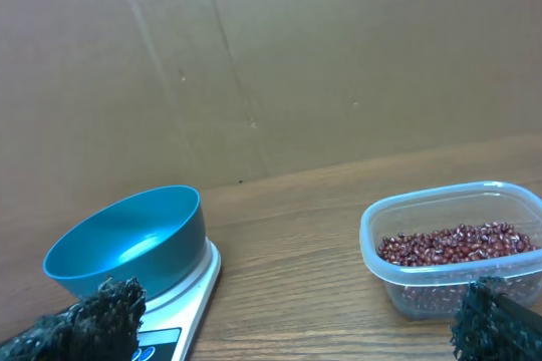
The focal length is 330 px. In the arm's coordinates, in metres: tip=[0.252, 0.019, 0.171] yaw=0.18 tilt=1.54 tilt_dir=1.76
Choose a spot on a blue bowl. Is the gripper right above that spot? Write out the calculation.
Blue bowl: pixel (139, 240)
Where the gripper would land: below the image
Error right in the image ≈ -0.259 m
Error up in the image ≈ 0.279 m
Image right, in the arm's axes = (cos(yaw), sin(yaw)) = (cos(0.18), sin(0.18)) = (0.984, 0.179)
Image up, in the arm's axes = (-sin(yaw), cos(yaw)) = (-0.179, 0.984)
Move = error right × image right + error up × image up = -0.259 × (0.984, 0.179) + 0.279 × (-0.179, 0.984) = (-0.305, 0.228) m
New position = tip + move = (0.252, 0.019) + (-0.305, 0.228) = (-0.053, 0.247) m
Length of the move = √((-0.305)² + 0.228²) = 0.381 m
Lined up (within 0.02 m)? 0.381 ≥ 0.02, so no
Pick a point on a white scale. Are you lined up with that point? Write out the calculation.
White scale: pixel (174, 312)
Where the gripper would land: below the image
Error right in the image ≈ -0.178 m
Error up in the image ≈ 0.170 m
Image right, in the arm's axes = (cos(yaw), sin(yaw)) = (cos(0.18), sin(0.18)) = (0.984, 0.179)
Image up, in the arm's axes = (-sin(yaw), cos(yaw)) = (-0.179, 0.984)
Move = error right × image right + error up × image up = -0.178 × (0.984, 0.179) + 0.170 × (-0.179, 0.984) = (-0.206, 0.135) m
New position = tip + move = (0.252, 0.019) + (-0.206, 0.135) = (0.046, 0.154) m
Length of the move = √((-0.206)² + 0.135²) = 0.246 m
Lined up (within 0.02 m)? 0.246 ≥ 0.02, so no
